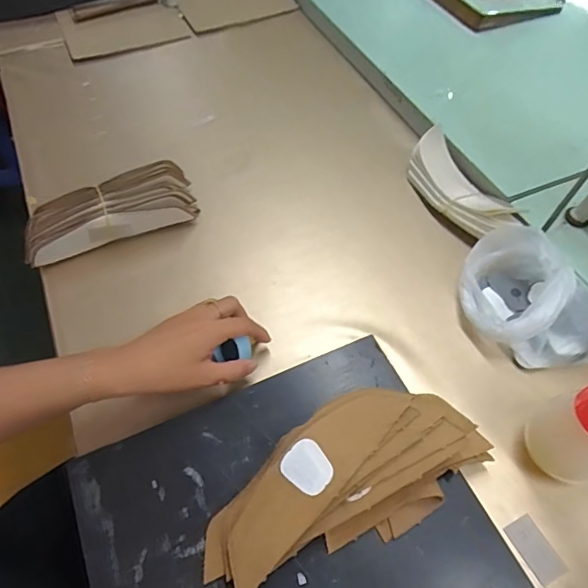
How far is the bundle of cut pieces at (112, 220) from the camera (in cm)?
56.1
